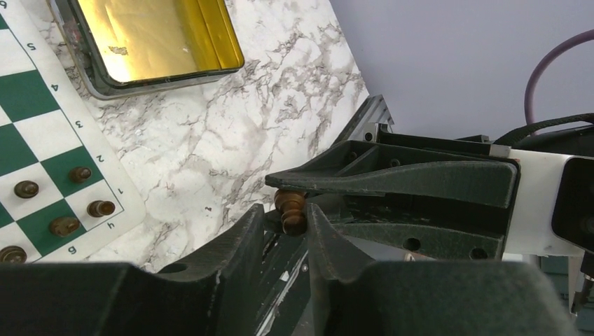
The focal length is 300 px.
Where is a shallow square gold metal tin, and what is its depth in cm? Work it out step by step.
Location: (149, 45)
Edge pixels: (70, 49), (239, 49)
Size in the image = 239 - 70 = 169 px
True size ~ 18.0 cm
Distance from the camera = focal length * true size / size in the image = 300 * 18.0 / 169 = 32.0 cm
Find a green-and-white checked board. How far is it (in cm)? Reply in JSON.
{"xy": [52, 140], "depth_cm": 27.3}
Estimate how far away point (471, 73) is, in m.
0.65
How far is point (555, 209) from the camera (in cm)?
15.5
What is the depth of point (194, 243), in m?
0.37
